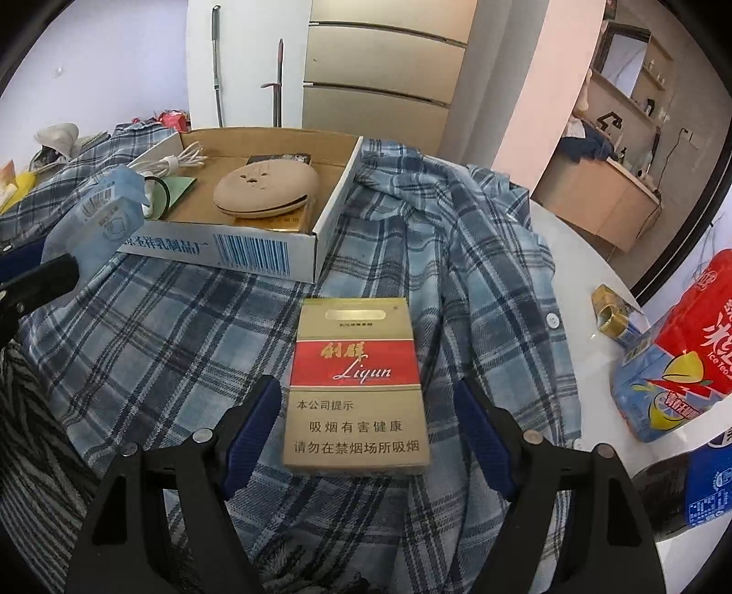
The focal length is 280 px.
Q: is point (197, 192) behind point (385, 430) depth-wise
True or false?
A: True.
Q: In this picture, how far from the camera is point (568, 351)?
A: 16.7 cm.
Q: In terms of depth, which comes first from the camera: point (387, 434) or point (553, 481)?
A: Point (553, 481).
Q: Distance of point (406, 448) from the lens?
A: 9.4 cm.
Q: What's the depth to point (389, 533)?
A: 9.9 cm.
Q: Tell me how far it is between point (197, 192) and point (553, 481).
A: 32.2 cm.
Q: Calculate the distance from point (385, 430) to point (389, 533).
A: 6.0 cm.
